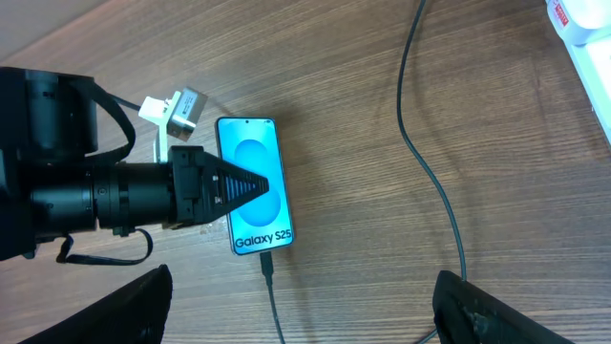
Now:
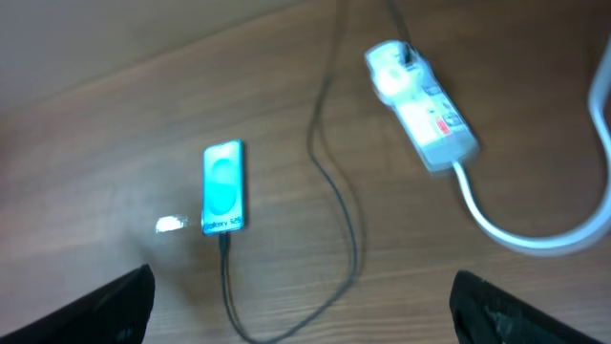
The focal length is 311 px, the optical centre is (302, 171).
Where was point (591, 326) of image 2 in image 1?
out of view
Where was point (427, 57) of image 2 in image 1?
out of view
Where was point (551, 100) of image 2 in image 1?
out of view
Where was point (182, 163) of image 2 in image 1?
hidden
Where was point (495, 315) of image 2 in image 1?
on the gripper
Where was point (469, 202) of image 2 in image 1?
out of view
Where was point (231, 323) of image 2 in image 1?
out of view
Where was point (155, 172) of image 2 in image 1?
hidden
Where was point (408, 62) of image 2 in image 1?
out of view
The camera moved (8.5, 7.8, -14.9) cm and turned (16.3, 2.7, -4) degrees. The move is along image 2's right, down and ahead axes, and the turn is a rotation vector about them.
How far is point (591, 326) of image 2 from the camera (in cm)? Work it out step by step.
Match in image 1: out of view, so can't triangulate
Depth by eye ≈ 30.3 cm
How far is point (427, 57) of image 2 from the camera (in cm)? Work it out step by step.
Match in image 1: out of view, so can't triangulate
Depth by eye ≈ 46.6 cm
